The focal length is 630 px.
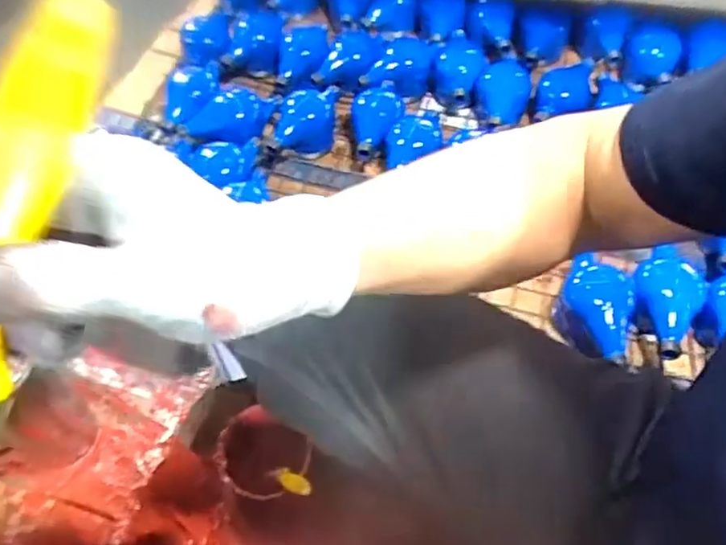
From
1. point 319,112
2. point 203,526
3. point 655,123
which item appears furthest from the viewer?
point 319,112

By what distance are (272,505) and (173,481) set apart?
140mm

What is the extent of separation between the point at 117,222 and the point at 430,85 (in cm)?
86.4

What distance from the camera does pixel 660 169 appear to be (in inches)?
12.10

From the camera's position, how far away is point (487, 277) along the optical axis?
344 millimetres

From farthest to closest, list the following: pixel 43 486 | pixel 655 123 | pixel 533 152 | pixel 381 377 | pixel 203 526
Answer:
pixel 203 526 > pixel 43 486 > pixel 381 377 > pixel 533 152 > pixel 655 123

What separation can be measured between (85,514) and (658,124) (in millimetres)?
530

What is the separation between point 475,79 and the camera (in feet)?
3.101

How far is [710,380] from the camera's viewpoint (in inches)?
11.10

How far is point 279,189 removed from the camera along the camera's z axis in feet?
3.028

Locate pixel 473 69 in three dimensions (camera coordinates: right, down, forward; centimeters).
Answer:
(16.8, -30.9, 95.7)

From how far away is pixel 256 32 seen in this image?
39.99 inches

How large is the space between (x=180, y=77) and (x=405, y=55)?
352 millimetres

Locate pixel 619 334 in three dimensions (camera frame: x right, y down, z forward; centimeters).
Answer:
(29.1, 7.0, 71.2)

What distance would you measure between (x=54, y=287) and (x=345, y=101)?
0.885 metres

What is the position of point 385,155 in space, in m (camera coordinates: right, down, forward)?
(0.033, -0.176, 0.942)

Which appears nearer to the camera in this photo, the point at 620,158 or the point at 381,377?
the point at 620,158

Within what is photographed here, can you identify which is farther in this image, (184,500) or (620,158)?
(184,500)

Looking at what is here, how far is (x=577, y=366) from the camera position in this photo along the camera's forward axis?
47.0cm

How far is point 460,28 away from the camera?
103.9 centimetres

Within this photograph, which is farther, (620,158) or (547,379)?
(547,379)

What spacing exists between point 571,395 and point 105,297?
1.152 ft

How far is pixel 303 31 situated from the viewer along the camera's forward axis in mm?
1015
